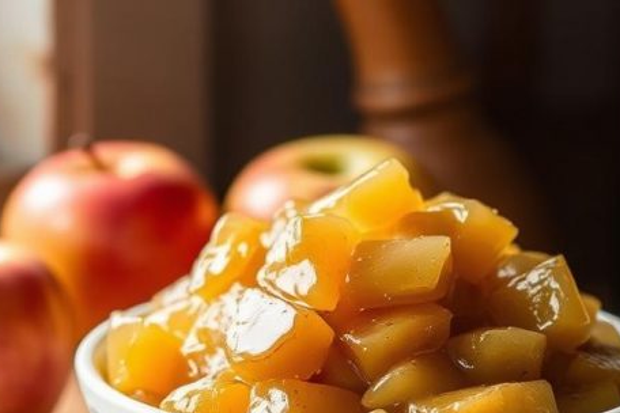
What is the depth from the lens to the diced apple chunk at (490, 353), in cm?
87.5
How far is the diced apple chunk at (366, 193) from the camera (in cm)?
89.1
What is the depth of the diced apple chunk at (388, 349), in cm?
87.2
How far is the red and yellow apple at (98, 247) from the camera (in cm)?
113.4
